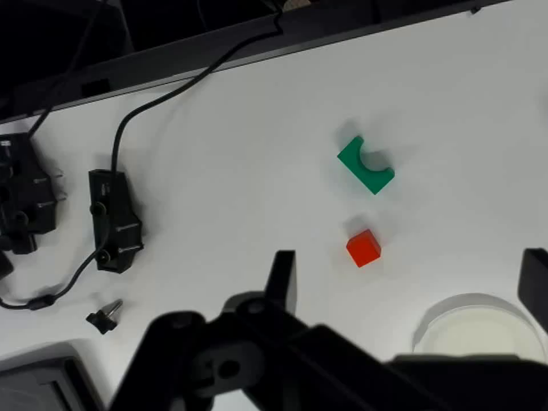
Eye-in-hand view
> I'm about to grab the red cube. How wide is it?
It measures about 1.4 inches.
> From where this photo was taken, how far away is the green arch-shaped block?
The green arch-shaped block sits about 17.9 inches away.
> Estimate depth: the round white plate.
Looks like 19.6 inches.
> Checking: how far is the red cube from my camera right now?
About 18.7 inches.
